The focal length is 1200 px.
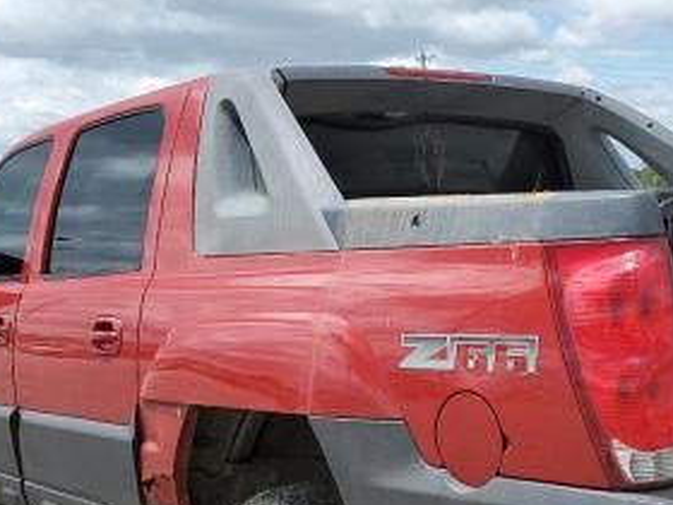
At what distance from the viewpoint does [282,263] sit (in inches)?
125

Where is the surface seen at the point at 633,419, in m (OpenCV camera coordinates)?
(0.58, 0.32, 2.28)

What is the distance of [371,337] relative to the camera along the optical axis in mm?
2765

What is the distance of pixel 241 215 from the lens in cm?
341

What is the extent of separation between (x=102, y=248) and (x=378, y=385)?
168cm

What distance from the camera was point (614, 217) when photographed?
2323 millimetres

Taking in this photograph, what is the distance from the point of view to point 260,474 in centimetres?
351

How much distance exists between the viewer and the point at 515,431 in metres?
2.42

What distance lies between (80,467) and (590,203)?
2261 mm

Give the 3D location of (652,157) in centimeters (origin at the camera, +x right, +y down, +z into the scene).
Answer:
(119, -36, 448)

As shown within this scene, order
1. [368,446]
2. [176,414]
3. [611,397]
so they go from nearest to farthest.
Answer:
[611,397] → [368,446] → [176,414]

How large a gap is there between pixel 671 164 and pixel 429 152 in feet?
3.18

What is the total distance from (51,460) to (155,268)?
896mm

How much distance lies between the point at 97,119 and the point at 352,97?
100 cm

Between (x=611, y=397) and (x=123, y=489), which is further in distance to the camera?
(x=123, y=489)

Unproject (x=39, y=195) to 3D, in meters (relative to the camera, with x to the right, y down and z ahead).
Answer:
(-1.08, -0.20, 4.66)

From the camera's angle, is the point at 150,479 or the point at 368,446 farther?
the point at 150,479

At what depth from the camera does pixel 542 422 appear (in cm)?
237

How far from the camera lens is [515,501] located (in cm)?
240

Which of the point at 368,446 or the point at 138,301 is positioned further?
the point at 138,301

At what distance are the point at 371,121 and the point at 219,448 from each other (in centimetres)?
122

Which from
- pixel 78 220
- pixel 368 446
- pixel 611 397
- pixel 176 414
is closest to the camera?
pixel 611 397

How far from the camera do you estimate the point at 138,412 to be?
145 inches
